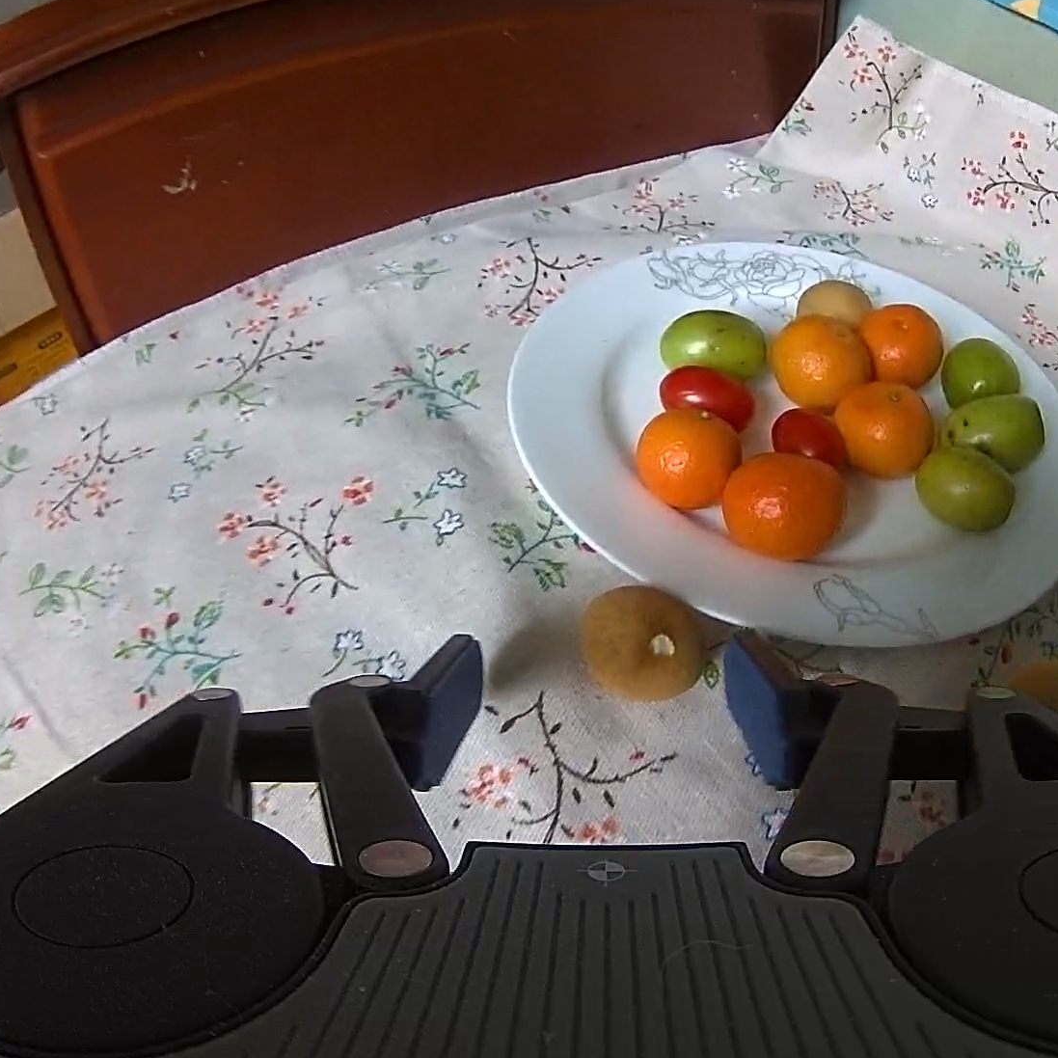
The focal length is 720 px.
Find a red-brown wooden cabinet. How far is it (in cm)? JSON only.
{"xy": [413, 97], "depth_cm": 27.8}
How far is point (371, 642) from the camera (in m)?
0.179
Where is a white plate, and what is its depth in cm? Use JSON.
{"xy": [567, 408], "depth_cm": 22.6}
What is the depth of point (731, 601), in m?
0.172
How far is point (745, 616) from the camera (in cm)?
16.7
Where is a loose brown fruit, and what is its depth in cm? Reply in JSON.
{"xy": [642, 656], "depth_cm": 15.4}
